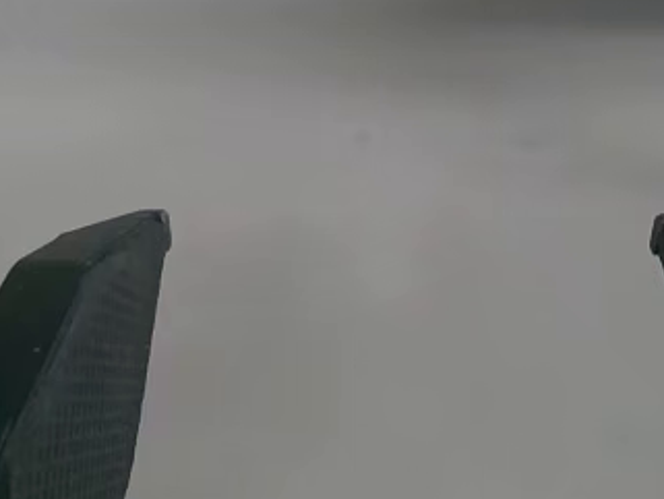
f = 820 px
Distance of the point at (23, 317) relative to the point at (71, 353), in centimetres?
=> About 0.5 centimetres.
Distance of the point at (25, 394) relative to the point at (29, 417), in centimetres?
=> About 0.2 centimetres.
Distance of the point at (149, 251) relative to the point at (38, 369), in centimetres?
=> About 3.3 centimetres.
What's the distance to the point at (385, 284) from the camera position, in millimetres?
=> About 194 millimetres.
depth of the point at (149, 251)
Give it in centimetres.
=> About 9.7 centimetres.
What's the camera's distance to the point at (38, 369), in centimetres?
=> About 6.5 centimetres.
